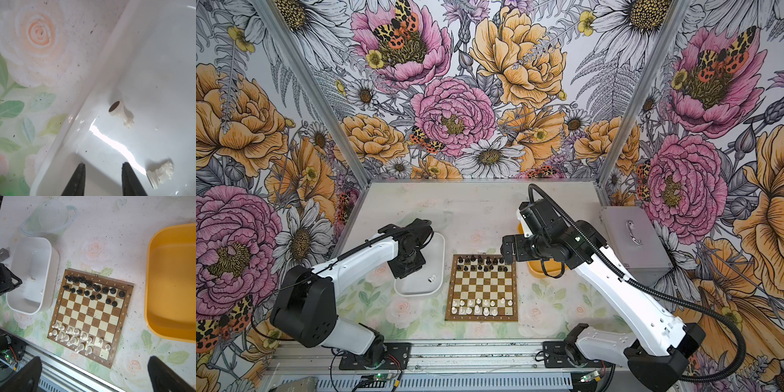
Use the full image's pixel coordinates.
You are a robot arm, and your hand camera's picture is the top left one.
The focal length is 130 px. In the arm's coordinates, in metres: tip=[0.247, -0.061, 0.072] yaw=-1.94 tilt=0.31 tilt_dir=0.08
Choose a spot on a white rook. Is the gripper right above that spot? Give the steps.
White rook: at (121, 113)
Going straight down, the gripper lands at: (109, 134)
Offset right in the image ≈ 0.014 m
Offset up in the image ≈ 0.025 m
Image right, in the arm's axes = (cos(yaw), sin(yaw)) = (cos(-1.94), sin(-1.94)) = (-0.361, -0.933)
Image up, in the arm's axes = (-sin(yaw), cos(yaw)) = (0.933, -0.361)
Move = offset right · image right + offset up · image up = 0.014 · (-0.361, -0.933) + 0.025 · (0.933, -0.361) = (0.018, -0.022) m
Goal = tip + move = (0.247, -0.061) + (0.018, -0.022) = (0.265, -0.083) m
Length of the move = √(0.018² + (-0.022)²) = 0.028 m
Lined up (within 0.02 m)? 0.028 ≥ 0.02, so no
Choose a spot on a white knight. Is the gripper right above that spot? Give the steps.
White knight: at (160, 173)
Going straight down, the gripper lands at: (109, 134)
Offset right in the image ≈ 0.062 m
Offset up in the image ≈ -0.044 m
Image right, in the arm's axes = (cos(yaw), sin(yaw)) = (cos(-1.94), sin(-1.94)) = (-0.361, -0.933)
Image up, in the arm's axes = (-sin(yaw), cos(yaw)) = (0.933, -0.361)
Move = offset right · image right + offset up · image up = 0.062 · (-0.361, -0.933) + (-0.044) · (0.933, -0.361) = (-0.063, -0.042) m
Goal = tip + move = (0.247, -0.061) + (-0.063, -0.042) = (0.184, -0.103) m
Length of the move = √((-0.063)² + (-0.042)²) = 0.076 m
Lined up (within 0.02 m)? 0.076 ≥ 0.02, so no
